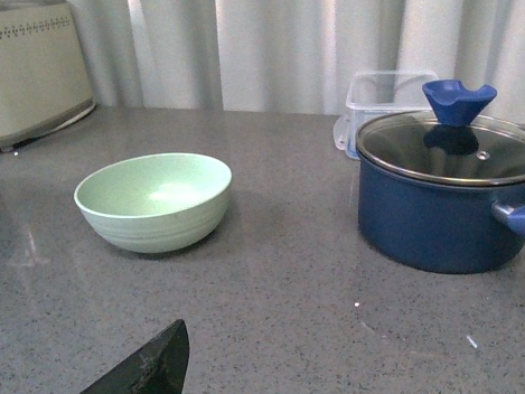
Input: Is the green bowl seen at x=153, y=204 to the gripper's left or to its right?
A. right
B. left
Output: B
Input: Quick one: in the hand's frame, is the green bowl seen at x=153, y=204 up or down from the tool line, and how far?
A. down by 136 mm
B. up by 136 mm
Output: A
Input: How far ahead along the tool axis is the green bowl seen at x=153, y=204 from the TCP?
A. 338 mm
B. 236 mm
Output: A
